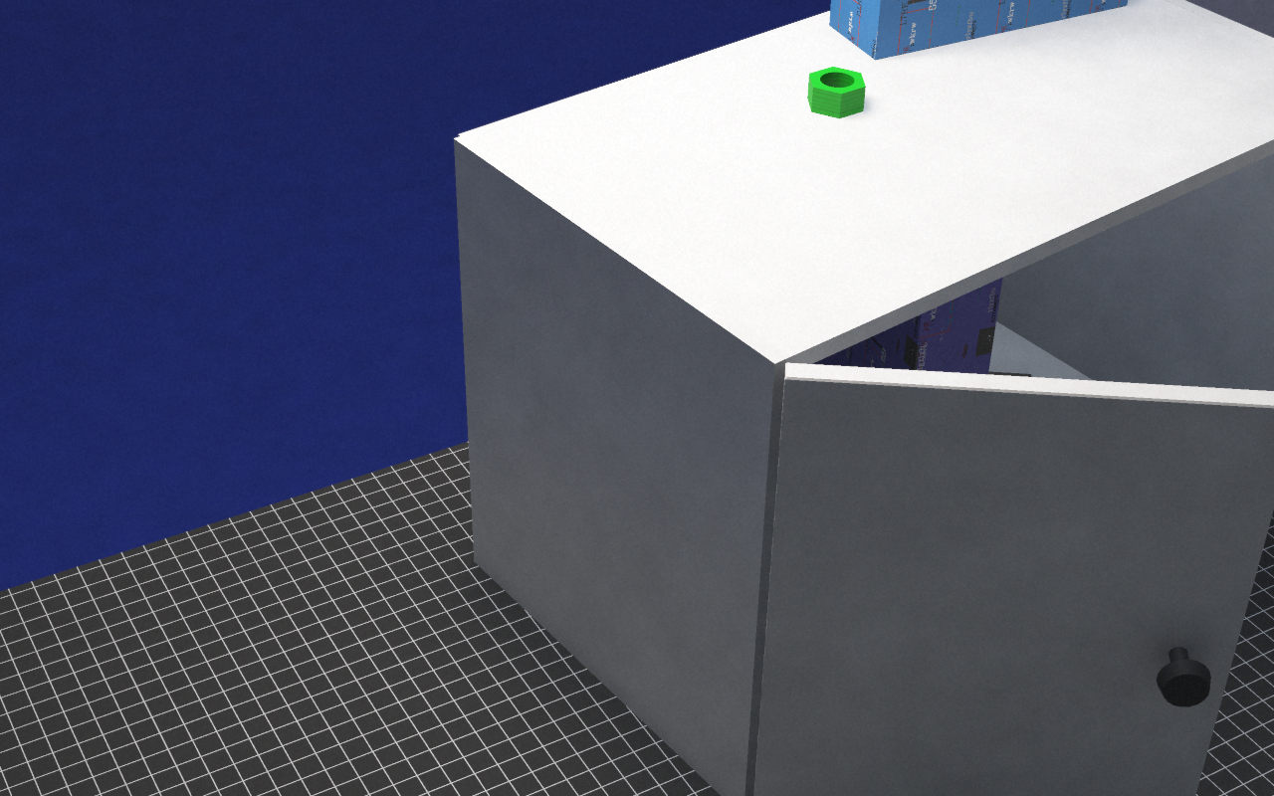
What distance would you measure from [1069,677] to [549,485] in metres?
0.34

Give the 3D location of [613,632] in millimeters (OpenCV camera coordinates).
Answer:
(-15, 146, 1179)

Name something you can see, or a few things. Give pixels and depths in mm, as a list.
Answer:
- nut (836, 92): 1138 mm

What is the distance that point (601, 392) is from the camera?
42.68 inches

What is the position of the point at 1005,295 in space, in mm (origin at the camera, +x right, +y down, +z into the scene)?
(297, -83, 1526)

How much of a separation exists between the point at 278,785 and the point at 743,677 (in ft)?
0.97

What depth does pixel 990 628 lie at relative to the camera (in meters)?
1.01

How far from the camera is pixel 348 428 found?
295.5 cm

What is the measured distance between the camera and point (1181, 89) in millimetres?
1186

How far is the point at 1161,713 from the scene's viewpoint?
3.401ft

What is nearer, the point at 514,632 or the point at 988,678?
the point at 988,678

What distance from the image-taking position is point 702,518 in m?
1.04

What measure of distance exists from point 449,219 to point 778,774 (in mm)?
2484

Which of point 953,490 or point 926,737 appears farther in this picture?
point 926,737

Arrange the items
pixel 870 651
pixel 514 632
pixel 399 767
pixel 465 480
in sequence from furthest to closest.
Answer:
pixel 465 480 > pixel 514 632 > pixel 399 767 > pixel 870 651

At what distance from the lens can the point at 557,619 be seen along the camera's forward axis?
1.24m

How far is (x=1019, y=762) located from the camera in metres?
1.07

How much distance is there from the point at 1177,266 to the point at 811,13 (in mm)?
2954
